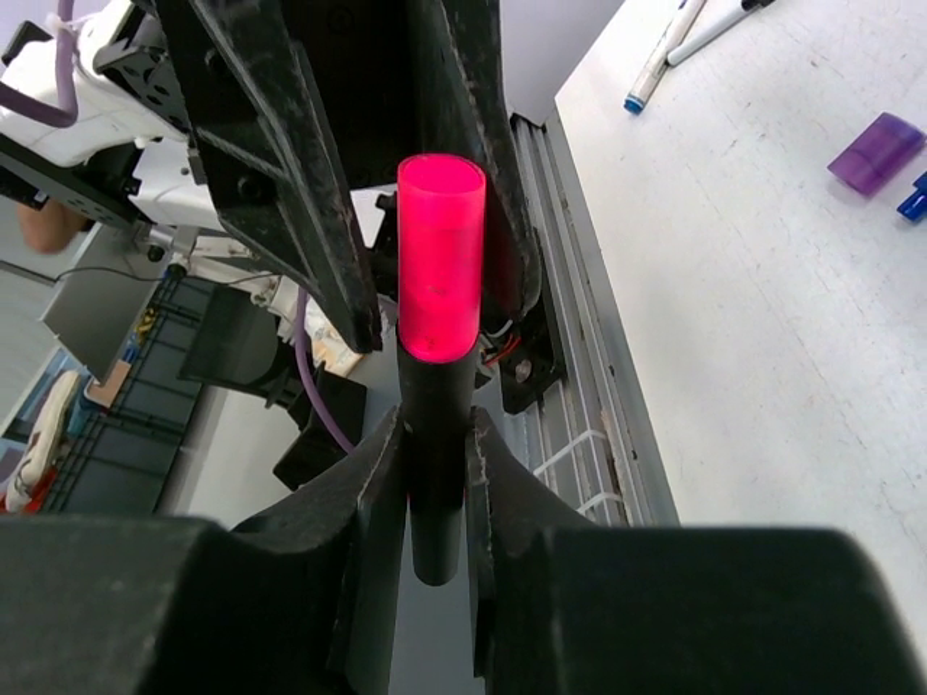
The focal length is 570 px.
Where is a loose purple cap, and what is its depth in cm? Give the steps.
Position in the image: (875, 151)
Edges: (859, 134), (896, 173)
Span in pixels = √((896 − 859)² + (173 − 134)²) = 54 px
Physical span ≈ 2.4 cm
Depth = focal length × physical span / span in pixels = 570 × 2.4 / 54 = 25.3 cm
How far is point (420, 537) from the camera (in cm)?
14.8
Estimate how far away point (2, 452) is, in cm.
251.3
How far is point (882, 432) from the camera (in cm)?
22.0
